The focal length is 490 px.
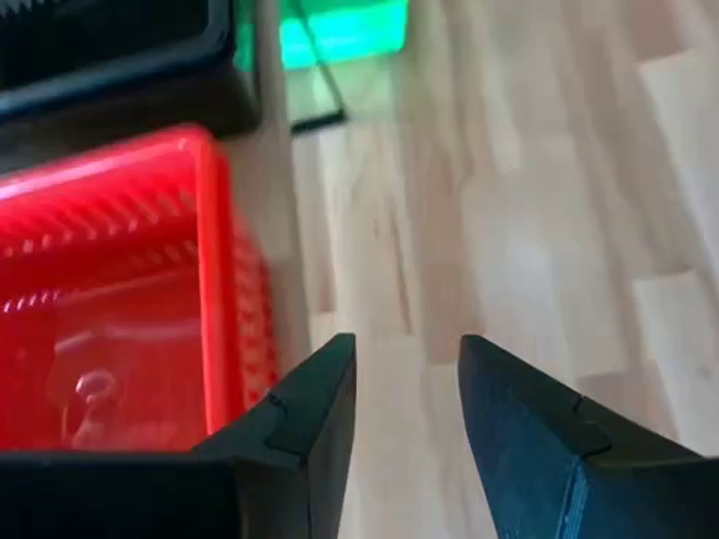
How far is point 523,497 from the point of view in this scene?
7.3 cm

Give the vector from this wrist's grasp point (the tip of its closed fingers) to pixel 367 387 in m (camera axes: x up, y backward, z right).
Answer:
(-0.053, -0.193, -0.008)

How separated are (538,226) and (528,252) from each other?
1.8cm

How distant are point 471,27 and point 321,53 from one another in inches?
4.45

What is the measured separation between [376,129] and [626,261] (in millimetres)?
189

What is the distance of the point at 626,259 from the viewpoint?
28.4 cm

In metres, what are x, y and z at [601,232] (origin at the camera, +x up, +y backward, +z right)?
(0.023, -0.293, 0.148)

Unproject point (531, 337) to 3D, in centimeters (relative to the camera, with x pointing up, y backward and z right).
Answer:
(-4.1, -28.6, 10.2)

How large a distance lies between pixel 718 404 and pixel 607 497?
0.263 meters

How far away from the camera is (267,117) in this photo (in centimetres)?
19.6

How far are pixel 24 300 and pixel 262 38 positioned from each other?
146 mm

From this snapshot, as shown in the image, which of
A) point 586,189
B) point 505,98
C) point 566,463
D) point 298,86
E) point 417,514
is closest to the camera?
point 566,463

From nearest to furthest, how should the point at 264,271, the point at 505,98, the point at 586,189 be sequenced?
the point at 264,271 → the point at 586,189 → the point at 505,98

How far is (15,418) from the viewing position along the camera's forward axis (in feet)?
0.614

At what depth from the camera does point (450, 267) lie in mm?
311

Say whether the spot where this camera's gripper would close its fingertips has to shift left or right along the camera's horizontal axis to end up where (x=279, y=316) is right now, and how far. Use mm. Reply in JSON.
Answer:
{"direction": "left", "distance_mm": 41}

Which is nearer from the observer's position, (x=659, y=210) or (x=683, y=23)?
(x=659, y=210)

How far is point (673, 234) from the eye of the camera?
11.10 inches

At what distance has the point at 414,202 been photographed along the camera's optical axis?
329mm

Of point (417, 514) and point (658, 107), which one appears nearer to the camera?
point (417, 514)

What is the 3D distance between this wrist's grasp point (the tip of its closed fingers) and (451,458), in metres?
0.196

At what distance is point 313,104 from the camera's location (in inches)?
14.67

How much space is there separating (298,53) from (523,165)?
0.186 m

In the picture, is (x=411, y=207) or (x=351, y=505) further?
(x=411, y=207)

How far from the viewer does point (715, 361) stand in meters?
0.258

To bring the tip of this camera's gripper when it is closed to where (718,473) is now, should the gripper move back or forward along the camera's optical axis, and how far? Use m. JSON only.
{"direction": "back", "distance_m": 0.071}

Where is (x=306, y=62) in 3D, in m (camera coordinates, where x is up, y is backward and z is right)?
(0.160, -0.375, -0.041)
